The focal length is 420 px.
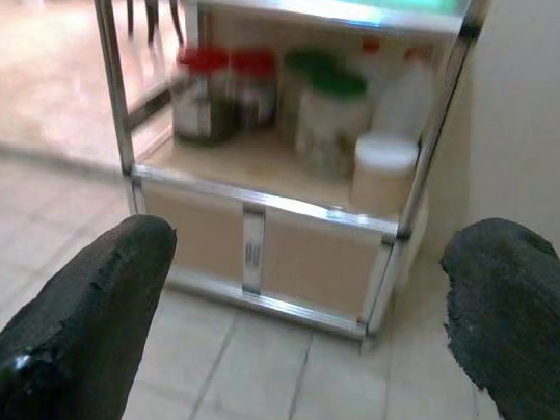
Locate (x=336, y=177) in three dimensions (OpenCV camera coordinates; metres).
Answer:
(0.117, -0.069, 0.870)

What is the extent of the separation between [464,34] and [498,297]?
572mm

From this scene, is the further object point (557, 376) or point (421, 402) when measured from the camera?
point (421, 402)

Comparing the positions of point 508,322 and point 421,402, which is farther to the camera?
point 421,402

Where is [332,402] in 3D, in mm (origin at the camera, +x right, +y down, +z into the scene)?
(108, 393, 868)

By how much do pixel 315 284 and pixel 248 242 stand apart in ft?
0.550

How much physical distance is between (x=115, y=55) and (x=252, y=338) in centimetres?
66.1

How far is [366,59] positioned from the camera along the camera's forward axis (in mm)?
871

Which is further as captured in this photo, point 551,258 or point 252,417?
point 252,417

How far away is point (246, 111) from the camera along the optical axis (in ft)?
3.227

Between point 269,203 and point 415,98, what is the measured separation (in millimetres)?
339

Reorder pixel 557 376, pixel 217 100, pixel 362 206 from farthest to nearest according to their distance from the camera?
pixel 217 100 → pixel 362 206 → pixel 557 376

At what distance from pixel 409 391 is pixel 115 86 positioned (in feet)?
2.786

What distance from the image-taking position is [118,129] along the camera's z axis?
82.4 cm

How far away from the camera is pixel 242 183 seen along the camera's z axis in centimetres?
84.5

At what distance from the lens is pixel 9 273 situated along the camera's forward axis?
1.083m

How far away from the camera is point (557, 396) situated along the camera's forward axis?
0.066 metres

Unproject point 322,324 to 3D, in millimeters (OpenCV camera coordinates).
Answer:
(95, 255, 940)

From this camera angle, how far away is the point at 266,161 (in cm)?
90.7

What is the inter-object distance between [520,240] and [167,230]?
0.078 meters

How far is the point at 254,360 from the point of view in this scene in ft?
3.052

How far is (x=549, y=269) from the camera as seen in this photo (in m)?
0.072

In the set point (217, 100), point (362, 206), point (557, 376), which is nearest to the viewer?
point (557, 376)
